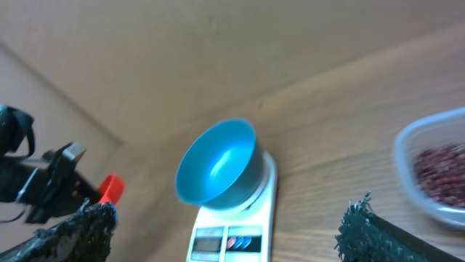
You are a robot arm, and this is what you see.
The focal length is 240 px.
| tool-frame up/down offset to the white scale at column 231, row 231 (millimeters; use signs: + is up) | -238 |
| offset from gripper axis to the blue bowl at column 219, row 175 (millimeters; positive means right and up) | (-25, -201) |
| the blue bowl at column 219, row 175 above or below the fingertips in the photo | above |
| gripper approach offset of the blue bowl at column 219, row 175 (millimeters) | 312 |
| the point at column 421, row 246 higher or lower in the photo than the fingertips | lower |
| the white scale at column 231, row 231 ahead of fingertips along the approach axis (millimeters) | 207 |
